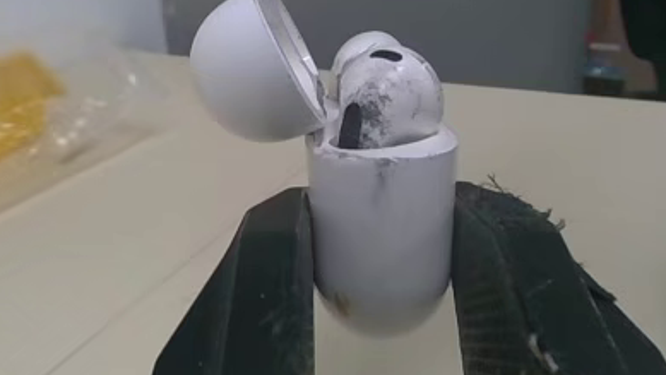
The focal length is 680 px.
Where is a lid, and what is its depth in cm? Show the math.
Location: (255, 76)
Opposite edges: (221, 6), (287, 138)
Size in pixels = √((287 − 221)² + (138 − 6)²) = 148 px
Real size ≈ 1.9 cm
Depth = focal length × real size / size in pixels = 680 × 1.9 / 148 = 8.7 cm
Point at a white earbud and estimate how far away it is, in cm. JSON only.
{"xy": [389, 89], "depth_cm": 8.5}
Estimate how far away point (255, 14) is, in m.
0.082
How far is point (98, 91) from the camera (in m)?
0.547
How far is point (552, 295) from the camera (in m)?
0.068
